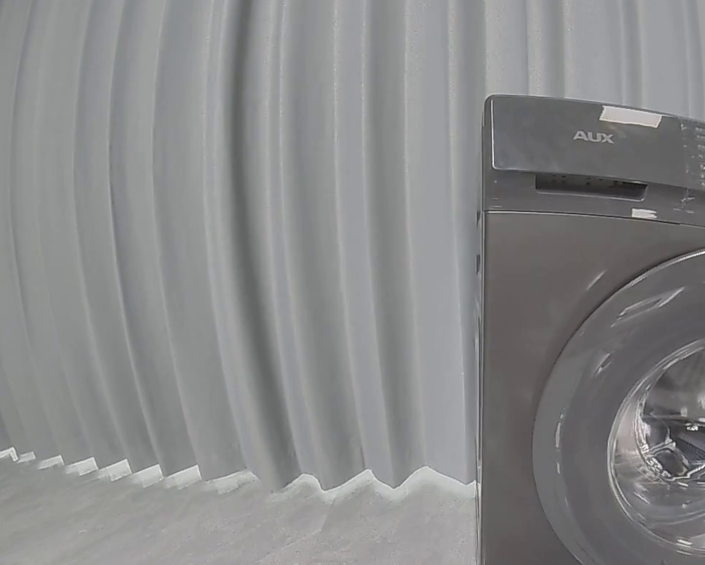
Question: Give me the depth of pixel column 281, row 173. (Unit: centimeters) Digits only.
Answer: 96.5

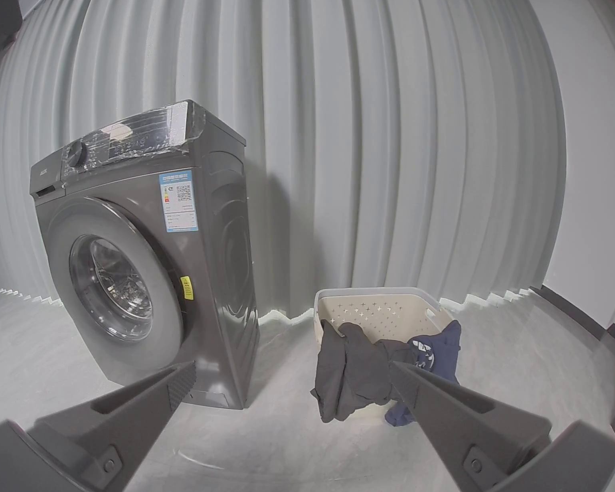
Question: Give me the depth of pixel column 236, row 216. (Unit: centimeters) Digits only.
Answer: 57.4

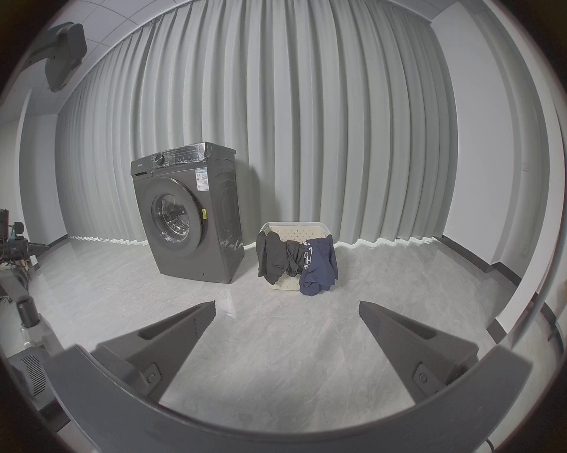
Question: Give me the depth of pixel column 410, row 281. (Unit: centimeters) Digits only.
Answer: 85.3

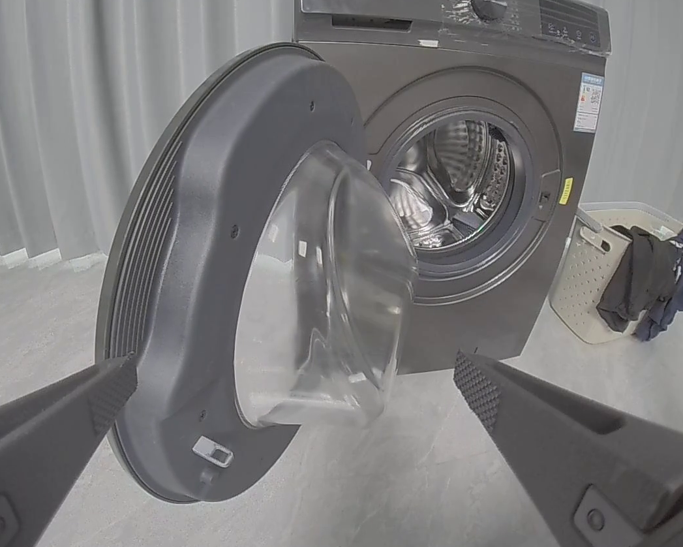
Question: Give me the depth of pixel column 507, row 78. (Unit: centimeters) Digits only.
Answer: 47.9

